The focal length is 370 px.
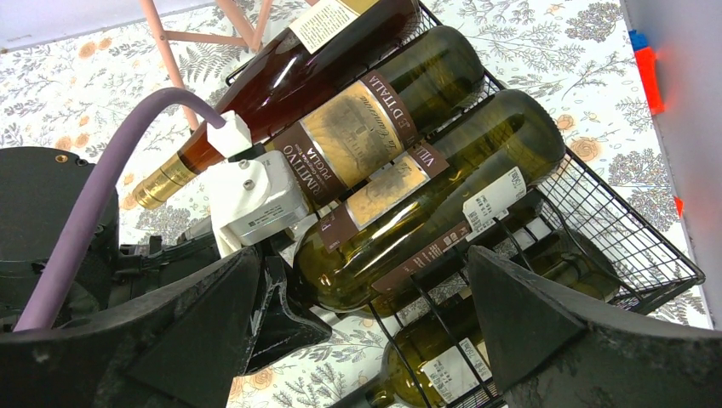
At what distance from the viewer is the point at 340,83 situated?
34.5 cm

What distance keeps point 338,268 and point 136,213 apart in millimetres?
422

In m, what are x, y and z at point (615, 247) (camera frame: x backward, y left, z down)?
(-0.366, -0.251, 0.040)

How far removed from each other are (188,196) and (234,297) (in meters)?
0.455

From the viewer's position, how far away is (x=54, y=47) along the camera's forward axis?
717mm

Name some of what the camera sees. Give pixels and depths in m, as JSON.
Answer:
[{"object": "rack", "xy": [622, 229], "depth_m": 0.370}]

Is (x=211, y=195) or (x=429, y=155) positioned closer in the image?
(x=211, y=195)

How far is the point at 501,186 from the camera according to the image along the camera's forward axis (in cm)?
25.1

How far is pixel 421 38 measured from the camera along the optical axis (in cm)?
29.7

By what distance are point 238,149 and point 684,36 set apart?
0.473 meters

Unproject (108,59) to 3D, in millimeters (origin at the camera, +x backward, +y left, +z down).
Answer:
(-664, 468, -273)

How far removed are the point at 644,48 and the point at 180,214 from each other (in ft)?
2.065

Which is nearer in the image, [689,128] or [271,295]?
[271,295]

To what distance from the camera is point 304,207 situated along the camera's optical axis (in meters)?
0.210

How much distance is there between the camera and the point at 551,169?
258 millimetres

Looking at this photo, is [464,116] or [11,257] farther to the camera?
[464,116]

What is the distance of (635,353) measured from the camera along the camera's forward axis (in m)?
0.056

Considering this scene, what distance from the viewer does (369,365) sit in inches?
15.55
